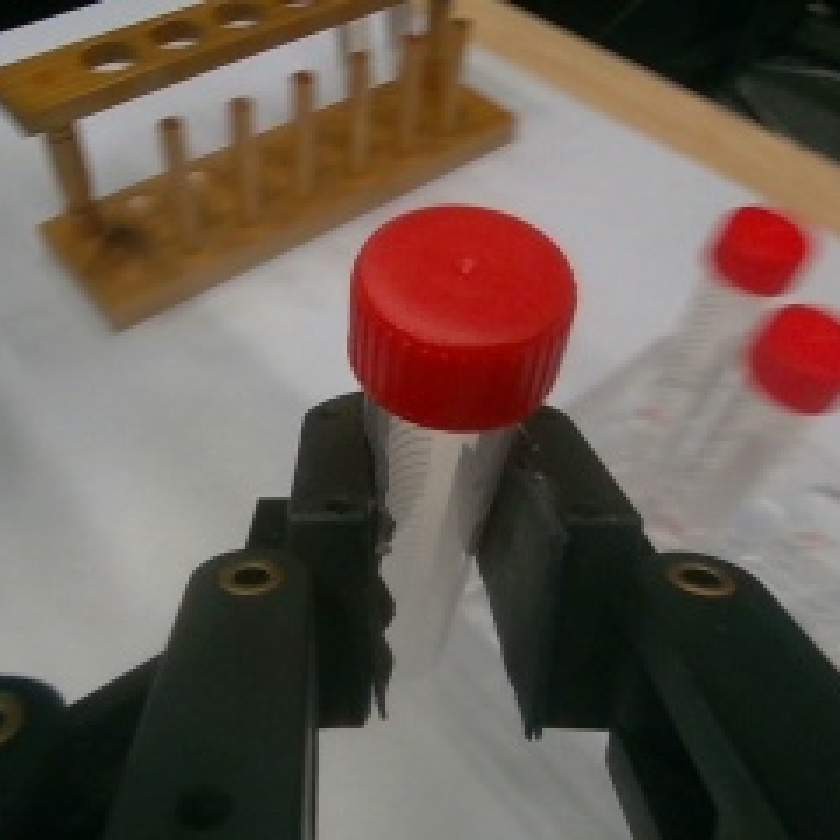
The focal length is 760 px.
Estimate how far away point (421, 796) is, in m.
0.21
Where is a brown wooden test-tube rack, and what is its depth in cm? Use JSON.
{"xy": [159, 239], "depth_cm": 32.9}
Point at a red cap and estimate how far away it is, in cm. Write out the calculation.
Position in the image: (463, 274)
Opposite edges: (350, 312), (570, 325)
Span in the image = sqrt((570 - 350)**2 + (325 - 312)**2) = 220 px
Physical span ~ 1.7 cm
Distance from the camera = focal length * physical span / span in the image = 760 * 1.7 / 220 = 5.9 cm
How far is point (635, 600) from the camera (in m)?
0.07
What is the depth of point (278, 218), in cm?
33.9
